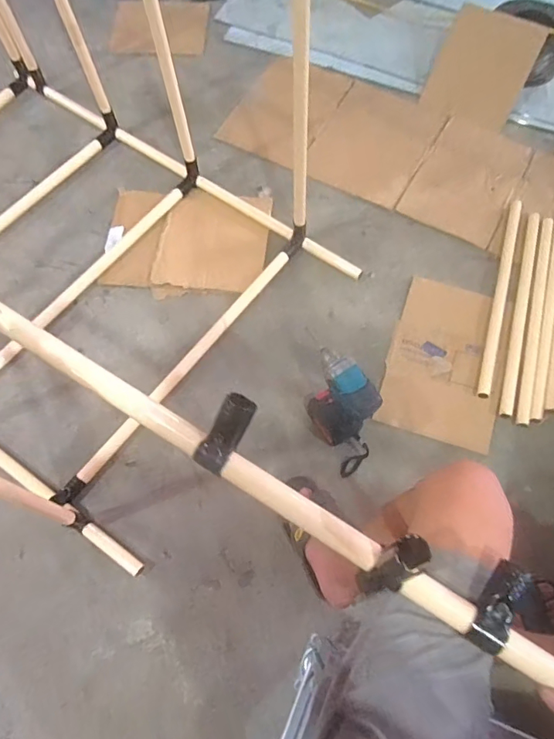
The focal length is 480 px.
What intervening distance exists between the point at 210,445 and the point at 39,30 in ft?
5.396

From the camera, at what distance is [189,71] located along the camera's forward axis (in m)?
1.492

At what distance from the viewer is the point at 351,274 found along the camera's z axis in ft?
3.908

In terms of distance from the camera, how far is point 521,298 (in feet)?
3.801

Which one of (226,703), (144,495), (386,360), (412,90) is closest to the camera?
(226,703)

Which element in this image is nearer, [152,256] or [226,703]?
[226,703]

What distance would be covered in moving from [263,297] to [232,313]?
0.286ft

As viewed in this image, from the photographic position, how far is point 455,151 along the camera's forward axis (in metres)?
1.371

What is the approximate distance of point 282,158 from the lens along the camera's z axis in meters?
1.358

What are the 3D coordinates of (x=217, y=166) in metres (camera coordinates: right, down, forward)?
(-0.157, -0.533, 1.360)

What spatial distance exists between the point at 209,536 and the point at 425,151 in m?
1.171

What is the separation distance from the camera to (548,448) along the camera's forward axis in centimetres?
99.3

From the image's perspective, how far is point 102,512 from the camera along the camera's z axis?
952mm

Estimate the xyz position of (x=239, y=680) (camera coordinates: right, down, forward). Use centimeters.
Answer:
(-7.0, 57.5, 82.3)

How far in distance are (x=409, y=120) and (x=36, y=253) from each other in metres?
1.086

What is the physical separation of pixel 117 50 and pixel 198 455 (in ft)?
5.336

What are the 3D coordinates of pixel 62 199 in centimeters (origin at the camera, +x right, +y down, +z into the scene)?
(-55.4, -42.9, 132.1)

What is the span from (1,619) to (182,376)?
1.899ft

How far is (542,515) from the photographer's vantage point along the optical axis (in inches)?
37.30

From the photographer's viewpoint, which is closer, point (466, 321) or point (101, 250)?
point (466, 321)

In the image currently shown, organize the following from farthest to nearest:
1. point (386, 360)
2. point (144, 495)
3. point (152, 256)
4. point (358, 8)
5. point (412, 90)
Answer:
point (358, 8), point (412, 90), point (152, 256), point (386, 360), point (144, 495)

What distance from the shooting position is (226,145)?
1390 mm
